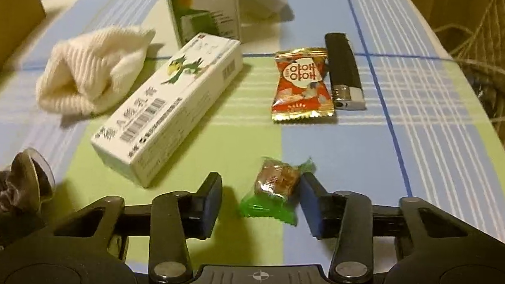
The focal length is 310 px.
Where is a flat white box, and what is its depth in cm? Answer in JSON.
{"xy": [174, 105], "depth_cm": 18.9}
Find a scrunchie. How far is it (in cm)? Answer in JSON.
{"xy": [11, 192], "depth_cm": 12.7}
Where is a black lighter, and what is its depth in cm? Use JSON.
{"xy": [341, 72], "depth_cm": 22.8}
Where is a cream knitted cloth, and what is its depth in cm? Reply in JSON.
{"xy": [92, 77], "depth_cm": 19.9}
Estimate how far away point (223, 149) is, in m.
0.20
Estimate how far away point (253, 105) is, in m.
0.22
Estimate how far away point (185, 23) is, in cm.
23.9
